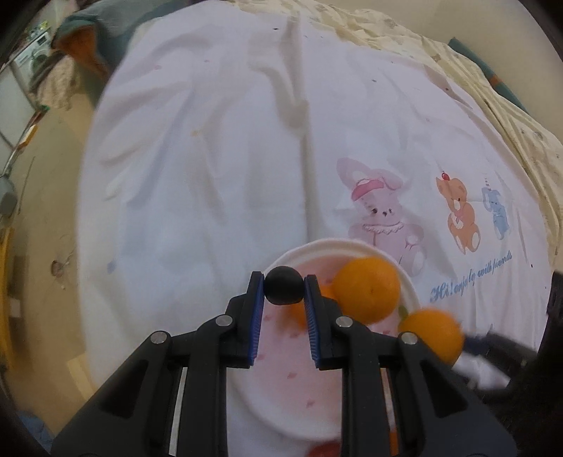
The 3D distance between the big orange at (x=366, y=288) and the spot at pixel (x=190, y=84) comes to 12.8 in.
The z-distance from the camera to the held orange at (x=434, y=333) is 4.9 in.
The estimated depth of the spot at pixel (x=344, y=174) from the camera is 9.8 in.
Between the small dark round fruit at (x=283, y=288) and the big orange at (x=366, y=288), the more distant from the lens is the big orange.
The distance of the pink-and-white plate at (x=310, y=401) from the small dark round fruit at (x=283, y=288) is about 5.6 in.
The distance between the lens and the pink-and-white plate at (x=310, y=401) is 6.1 in.
